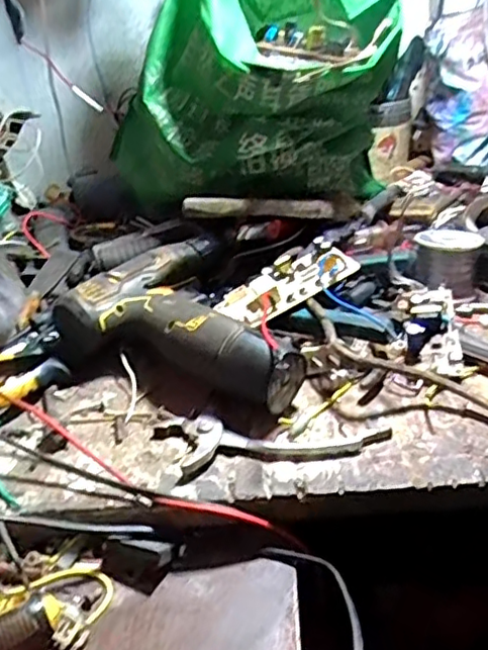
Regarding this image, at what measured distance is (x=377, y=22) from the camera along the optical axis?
21.30 inches

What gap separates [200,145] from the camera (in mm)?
559

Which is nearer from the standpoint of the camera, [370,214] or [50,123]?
[370,214]

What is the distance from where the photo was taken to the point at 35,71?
0.818m

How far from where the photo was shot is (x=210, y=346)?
1.363 ft

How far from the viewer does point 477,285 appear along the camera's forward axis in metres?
0.560

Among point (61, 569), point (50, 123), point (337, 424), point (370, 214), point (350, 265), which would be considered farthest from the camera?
point (50, 123)

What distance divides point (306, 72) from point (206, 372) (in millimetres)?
260

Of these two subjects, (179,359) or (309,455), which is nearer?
(309,455)

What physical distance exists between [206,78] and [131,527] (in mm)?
370

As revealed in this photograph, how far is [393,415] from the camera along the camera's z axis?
1.372 ft

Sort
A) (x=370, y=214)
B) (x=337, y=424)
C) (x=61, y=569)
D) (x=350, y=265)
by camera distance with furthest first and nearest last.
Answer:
(x=370, y=214)
(x=350, y=265)
(x=337, y=424)
(x=61, y=569)

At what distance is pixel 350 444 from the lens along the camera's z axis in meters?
0.395

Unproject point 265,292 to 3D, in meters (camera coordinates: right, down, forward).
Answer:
(0.017, -0.026, 0.490)

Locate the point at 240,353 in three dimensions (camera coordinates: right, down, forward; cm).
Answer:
(-0.2, 1.8, 40.3)

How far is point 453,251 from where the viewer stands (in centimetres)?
52.2

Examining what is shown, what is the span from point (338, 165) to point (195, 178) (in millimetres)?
142

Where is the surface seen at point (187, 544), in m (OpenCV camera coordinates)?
(-0.034, 0.129, 0.375)

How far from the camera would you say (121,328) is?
467 millimetres

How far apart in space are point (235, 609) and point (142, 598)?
0.172 feet

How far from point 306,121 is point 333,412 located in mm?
272

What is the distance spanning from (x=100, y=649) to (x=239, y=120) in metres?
0.424

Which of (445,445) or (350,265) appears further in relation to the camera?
(350,265)
